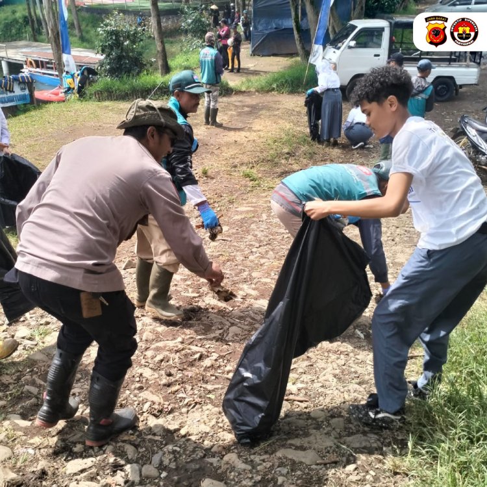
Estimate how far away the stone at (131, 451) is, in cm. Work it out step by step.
Edge pixels: (127, 443), (134, 460)
Physical size: about 9.1 cm
Apparent size = sqrt((134 - 127)^2 + (460 - 443)^2) = 18 px
Focal length: about 550 px
Distance from the camera = focal length * physical size / apparent size = 550 * 9.1 / 18 = 278.1 cm
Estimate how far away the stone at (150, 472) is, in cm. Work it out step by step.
Edge pixels: (141, 471), (159, 471)
Physical size: about 8.7 cm
Apparent size = 159 - 141 = 18 px
Distance from the camera = focal length * physical size / apparent size = 550 * 8.7 / 18 = 265.8 cm
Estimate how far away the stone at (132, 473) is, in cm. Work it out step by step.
Edge pixels: (134, 463), (134, 483)
Physical size: about 9.6 cm
Apparent size = 483 - 463 = 20 px
Distance from the camera = focal length * physical size / apparent size = 550 * 9.6 / 20 = 264.0 cm
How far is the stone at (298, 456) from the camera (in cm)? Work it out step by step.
Edge pixels: (276, 455), (319, 458)
Physical size: about 21.5 cm
Apparent size = sqrt((319 - 276)^2 + (458 - 455)^2) = 43 px
Distance from the camera = focal length * physical size / apparent size = 550 * 21.5 / 43 = 275.0 cm
